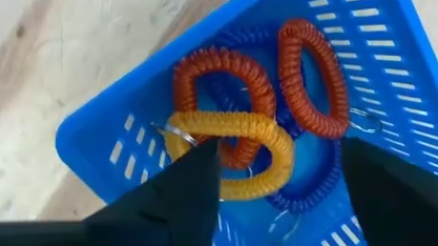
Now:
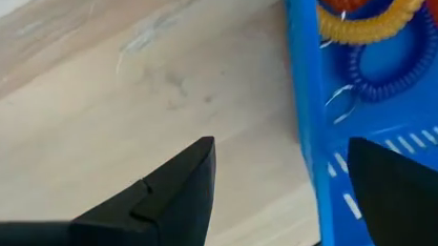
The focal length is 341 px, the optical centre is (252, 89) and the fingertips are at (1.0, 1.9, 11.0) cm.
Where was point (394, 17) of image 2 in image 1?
[276, 172]
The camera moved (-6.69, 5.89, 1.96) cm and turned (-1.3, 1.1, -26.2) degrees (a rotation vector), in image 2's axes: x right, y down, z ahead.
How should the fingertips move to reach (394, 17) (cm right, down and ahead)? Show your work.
Match in image 1: (276, 172)
Lens distortion: small
With the camera's turn undone = (276, 172) rotated by (1.3, -1.1, 26.2) degrees = (232, 165)
Disparity in x = 232 - 394 = -162 px
Pixels from centre = 232 - 252 = -20 px
Depth = (focal length · move right - pixels from centre · move ahead) / disparity = (341 · (-6.69) - (-20) · 1.96) / (-162) = (-2281.29 - (-39.2)) / (-162) = -2242.09 / (-162) = 13.8 cm
Right of the camera = (x - centre x) · depth / focal length = (394 - 252) · 13.8 / 341 = 5.7 cm
Down from the camera = (y - centre y) · depth / focal length = (17 - 89) · 13.8 / 341 = -2.9 cm
From the fingertips = (right, down, depth) - fingertips = (5.7, -2.9, 13.8) - (1.0, 1.9, 11.0) = (4.7, -4.8, 2.8) cm
Between the fingers? no
